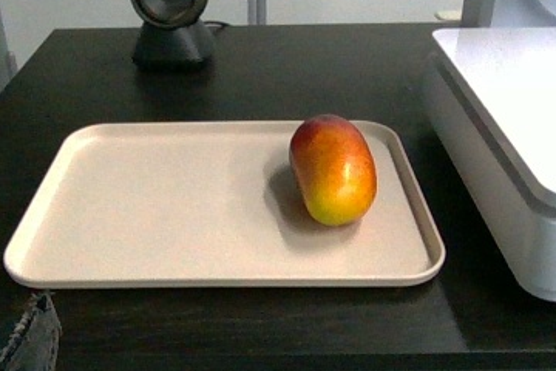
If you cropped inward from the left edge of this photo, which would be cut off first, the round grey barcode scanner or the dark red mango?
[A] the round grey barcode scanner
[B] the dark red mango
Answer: A
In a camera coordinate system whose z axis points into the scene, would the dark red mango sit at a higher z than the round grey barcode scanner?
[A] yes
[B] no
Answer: B
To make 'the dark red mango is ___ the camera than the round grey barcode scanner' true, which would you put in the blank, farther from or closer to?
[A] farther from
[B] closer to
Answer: B
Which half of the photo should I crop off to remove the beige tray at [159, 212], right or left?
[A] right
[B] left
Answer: B
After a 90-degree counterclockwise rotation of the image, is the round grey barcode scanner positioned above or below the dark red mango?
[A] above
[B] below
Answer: B
